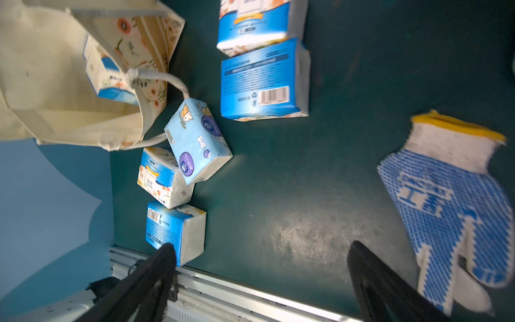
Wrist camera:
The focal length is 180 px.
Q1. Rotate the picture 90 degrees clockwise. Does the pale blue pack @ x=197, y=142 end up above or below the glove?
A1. Above

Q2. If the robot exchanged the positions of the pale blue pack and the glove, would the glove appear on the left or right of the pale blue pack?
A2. Left

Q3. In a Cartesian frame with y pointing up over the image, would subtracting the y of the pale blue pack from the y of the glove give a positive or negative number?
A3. Negative

